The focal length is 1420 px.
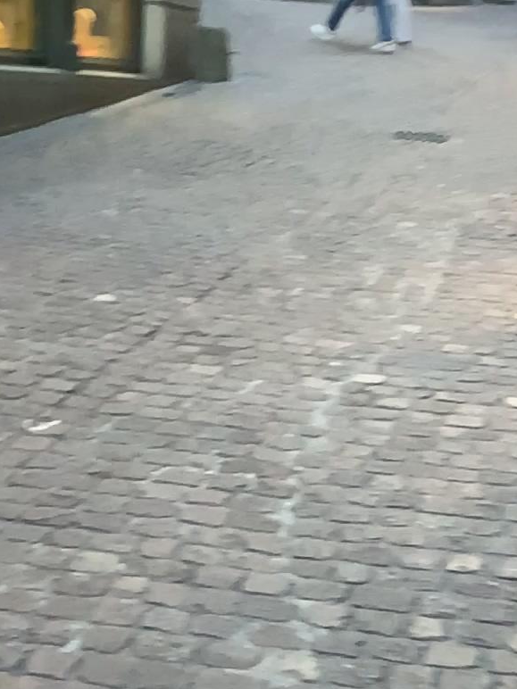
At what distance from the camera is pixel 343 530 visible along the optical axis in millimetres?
3049

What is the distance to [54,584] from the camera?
2741mm

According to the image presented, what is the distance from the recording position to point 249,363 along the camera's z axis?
427cm

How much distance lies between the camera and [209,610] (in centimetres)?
265

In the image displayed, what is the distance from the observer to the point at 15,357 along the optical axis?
4256 millimetres

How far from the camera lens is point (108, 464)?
340cm

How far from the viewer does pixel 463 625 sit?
103 inches
